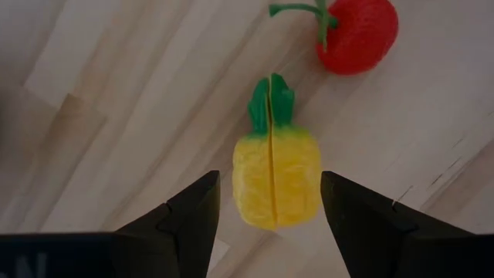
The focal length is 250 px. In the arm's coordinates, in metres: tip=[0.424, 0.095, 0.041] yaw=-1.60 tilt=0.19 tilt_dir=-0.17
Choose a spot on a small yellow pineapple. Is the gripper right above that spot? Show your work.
Small yellow pineapple: at (275, 174)
Where the gripper would land: (269, 179)
Error right in the image: about 0.003 m
Error up in the image: about 0.002 m
Image right, in the arm's axes = (cos(yaw), sin(yaw)) = (cos(-1.60), sin(-1.60)) = (-0.029, -1.000)
Image up, in the arm's axes = (-sin(yaw), cos(yaw)) = (1.000, -0.029)
Move = error right * image right + error up * image up = 0.003 * (-0.029, -1.000) + 0.002 * (1.000, -0.029) = (0.002, -0.003) m
Target = tip + move = (0.424, 0.095) + (0.002, -0.003) = (0.426, 0.092) m
Distance to move = sqrt(0.002^2 + (-0.003)^2) = 0.004 m
Lined up (within 0.02 m)? 0.004 < 0.02, so yes
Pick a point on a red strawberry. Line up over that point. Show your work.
Red strawberry: at (357, 35)
Where the gripper would land: (269, 179)
Error right in the image: about 0.041 m
Error up in the image: about 0.066 m
Image right, in the arm's axes = (cos(yaw), sin(yaw)) = (cos(-1.60), sin(-1.60)) = (-0.029, -1.000)
Image up, in the arm's axes = (-sin(yaw), cos(yaw)) = (1.000, -0.029)
Move = error right * image right + error up * image up = 0.041 * (-0.029, -1.000) + 0.066 * (1.000, -0.029) = (0.065, -0.043) m
Target = tip + move = (0.424, 0.095) + (0.065, -0.043) = (0.489, 0.052) m
Distance to move = sqrt(0.065^2 + (-0.043)^2) = 0.078 m
Already lined up (within 0.02 m)? 0.078 >= 0.02, so no
